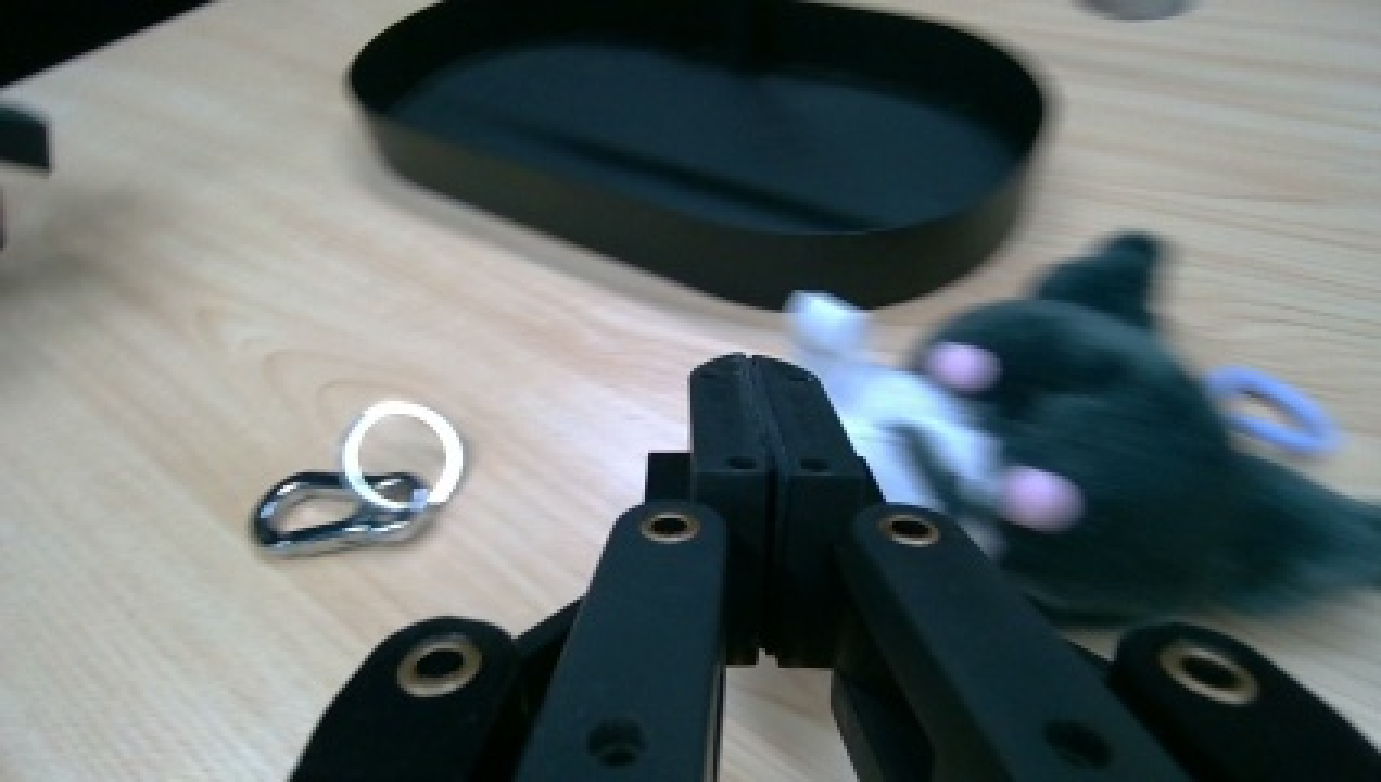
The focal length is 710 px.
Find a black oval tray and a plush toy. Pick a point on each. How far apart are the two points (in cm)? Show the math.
Black oval tray: pixel (773, 148), depth ≈ 28.1 cm
Plush toy: pixel (1138, 522), depth ≈ 12.1 cm
Offset in the image plane ≈ 12.7 cm
Depth offset = 28.1 - 12.1 = 16.0 cm
Distance = √(offset in the image plane² + depth offset²) = √(12.7² + 16.0²) = 20.4 cm
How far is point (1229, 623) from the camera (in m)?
0.14
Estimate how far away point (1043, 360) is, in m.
0.13
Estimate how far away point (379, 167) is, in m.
0.31
